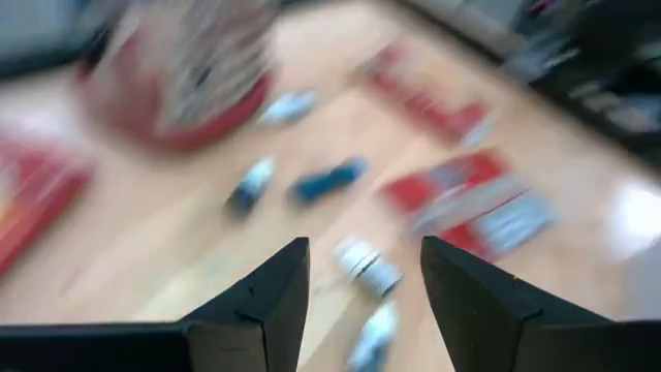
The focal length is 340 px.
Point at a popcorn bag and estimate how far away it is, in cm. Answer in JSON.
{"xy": [176, 86], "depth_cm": 21.7}
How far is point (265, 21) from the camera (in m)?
0.265
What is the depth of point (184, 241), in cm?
22.4
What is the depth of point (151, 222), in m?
0.226
